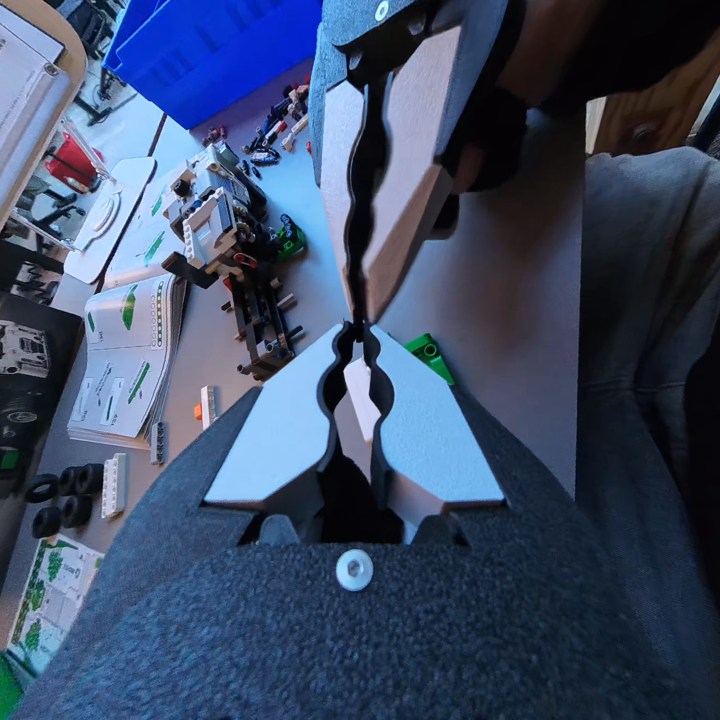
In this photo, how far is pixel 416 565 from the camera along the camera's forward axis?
0.165ft

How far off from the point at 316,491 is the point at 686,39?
0.27 metres

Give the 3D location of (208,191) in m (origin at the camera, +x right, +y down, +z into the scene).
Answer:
(-0.124, -0.139, 0.248)

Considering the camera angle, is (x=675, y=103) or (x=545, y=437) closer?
(x=545, y=437)

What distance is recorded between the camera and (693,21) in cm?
14.6

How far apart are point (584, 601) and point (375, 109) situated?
16.7cm

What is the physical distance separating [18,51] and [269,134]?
1.025ft

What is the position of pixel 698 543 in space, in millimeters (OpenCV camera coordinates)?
(217, 117, 194)

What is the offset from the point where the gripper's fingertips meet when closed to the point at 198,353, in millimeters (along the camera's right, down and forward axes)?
(-160, 8, 147)

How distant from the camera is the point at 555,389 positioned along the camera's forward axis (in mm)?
155

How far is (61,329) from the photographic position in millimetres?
427

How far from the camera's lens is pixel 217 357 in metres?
0.28

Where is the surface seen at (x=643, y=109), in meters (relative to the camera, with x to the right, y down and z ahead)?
(0.635, -0.560, 0.676)

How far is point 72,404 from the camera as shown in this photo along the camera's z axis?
0.39 metres

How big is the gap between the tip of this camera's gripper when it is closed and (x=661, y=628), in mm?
267

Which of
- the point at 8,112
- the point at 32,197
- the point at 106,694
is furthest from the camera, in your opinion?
the point at 32,197

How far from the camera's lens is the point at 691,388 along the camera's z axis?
0.714 ft

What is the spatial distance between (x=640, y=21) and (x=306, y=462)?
9.85 inches

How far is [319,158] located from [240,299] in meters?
0.15

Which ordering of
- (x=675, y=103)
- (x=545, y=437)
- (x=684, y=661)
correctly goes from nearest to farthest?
(x=545, y=437) → (x=684, y=661) → (x=675, y=103)

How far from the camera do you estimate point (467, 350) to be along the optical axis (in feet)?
0.59

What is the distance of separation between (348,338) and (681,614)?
0.27 meters

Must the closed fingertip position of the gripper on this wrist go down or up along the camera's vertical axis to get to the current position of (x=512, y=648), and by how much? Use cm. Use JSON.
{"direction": "down", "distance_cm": 5.4}

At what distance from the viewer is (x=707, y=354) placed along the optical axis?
0.21 meters

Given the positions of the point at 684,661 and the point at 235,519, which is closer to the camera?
the point at 235,519

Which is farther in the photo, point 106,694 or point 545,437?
point 545,437

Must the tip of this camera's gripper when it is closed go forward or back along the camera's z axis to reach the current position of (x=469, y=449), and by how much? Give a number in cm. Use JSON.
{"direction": "back", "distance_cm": 7.7}
